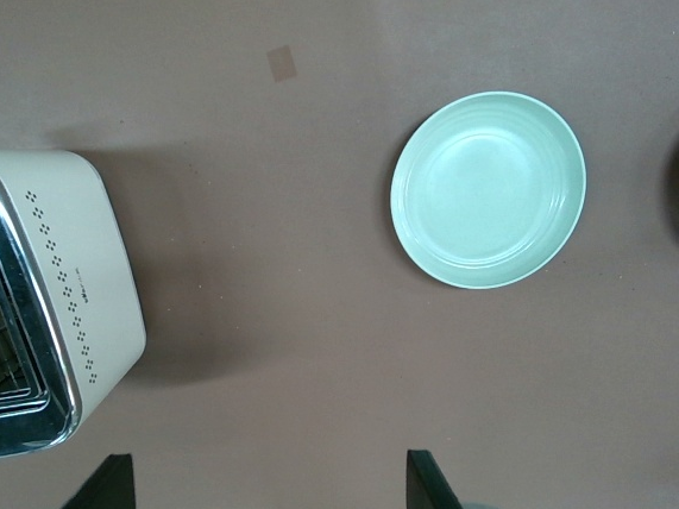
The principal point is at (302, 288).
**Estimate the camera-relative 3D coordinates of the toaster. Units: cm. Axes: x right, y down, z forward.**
[-20.6, 2.1, 34.7]

